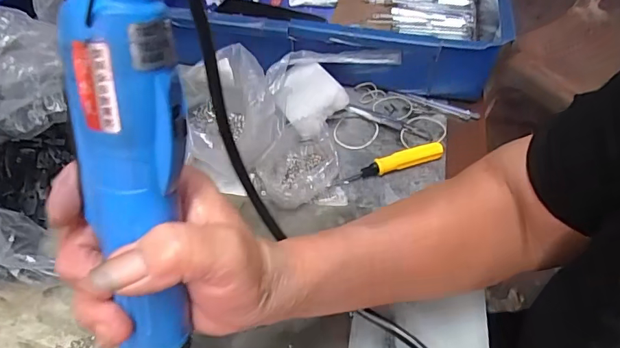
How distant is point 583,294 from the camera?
24.8 cm

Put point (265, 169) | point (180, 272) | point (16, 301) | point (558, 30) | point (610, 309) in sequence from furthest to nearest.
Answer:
point (558, 30)
point (265, 169)
point (16, 301)
point (610, 309)
point (180, 272)

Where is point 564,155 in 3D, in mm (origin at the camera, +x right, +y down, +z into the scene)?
(139, -10, 255)

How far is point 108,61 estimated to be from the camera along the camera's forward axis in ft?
0.49

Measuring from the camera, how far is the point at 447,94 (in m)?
0.49

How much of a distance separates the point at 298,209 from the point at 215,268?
217 millimetres

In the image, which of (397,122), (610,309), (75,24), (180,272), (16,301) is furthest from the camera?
(397,122)

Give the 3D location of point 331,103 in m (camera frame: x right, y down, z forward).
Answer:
(0.021, -0.067, 0.448)

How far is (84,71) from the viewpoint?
15.1 centimetres

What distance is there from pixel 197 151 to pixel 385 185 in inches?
6.74

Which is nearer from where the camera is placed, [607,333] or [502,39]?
[607,333]

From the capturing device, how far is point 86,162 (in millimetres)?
178

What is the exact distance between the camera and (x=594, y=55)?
1.00 metres

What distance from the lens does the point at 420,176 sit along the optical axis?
429 millimetres

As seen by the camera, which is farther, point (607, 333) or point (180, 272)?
point (607, 333)

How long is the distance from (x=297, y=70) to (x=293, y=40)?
30 mm

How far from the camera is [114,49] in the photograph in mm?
148

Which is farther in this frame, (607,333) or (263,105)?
(263,105)

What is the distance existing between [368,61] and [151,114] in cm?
34.4

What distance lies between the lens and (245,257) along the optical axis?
0.641 ft

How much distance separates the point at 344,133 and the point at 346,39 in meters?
0.09

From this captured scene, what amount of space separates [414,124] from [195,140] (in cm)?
21.9

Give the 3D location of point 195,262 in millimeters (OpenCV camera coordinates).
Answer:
(-44, 34, 179)
